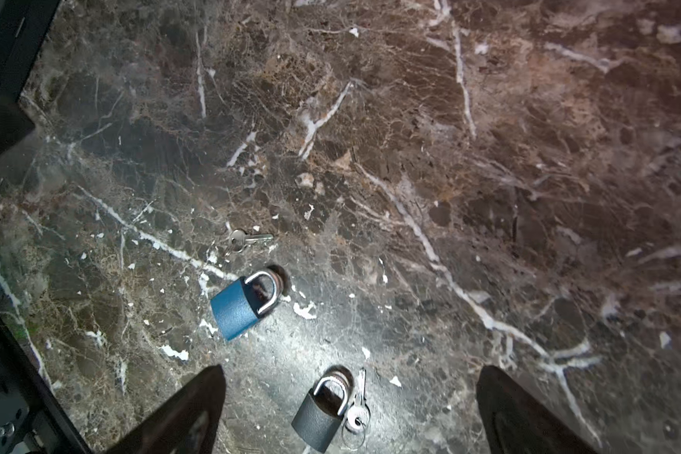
Fingertips to the grey padlock at 322,416: how far in mm? -> 123 millimetres
Fingertips to the blue padlock at 242,304: how far in mm? -> 143 millimetres
Fingertips to the key at 248,239: how far in mm? -> 165 millimetres
